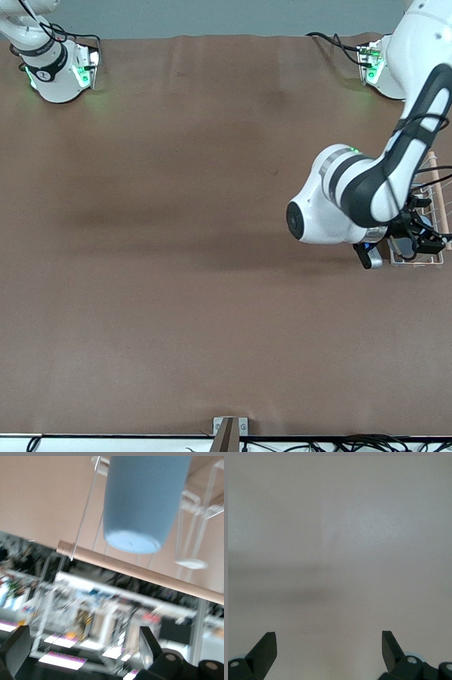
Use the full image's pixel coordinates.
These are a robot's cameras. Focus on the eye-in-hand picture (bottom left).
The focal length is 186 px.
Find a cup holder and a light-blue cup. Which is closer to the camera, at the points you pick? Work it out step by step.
Cup holder: at (190, 563), depth ≈ 18.2 cm
Light-blue cup: at (145, 498), depth ≈ 13.8 cm
Compare the depths: 13.8 < 18.2
Answer: light-blue cup
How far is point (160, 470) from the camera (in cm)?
13.9
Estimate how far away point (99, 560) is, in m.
0.20
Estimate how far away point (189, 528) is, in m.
0.42
